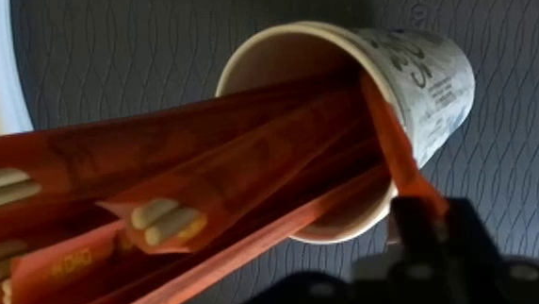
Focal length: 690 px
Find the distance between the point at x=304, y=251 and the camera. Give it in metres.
0.402 metres
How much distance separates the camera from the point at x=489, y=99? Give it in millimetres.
399 millimetres
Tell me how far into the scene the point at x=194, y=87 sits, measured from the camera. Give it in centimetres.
37.1 centimetres
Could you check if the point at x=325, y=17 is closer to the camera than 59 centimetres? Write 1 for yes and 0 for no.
1
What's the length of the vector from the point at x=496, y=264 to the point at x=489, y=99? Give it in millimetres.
286 millimetres
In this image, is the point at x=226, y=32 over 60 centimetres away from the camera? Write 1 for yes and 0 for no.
0
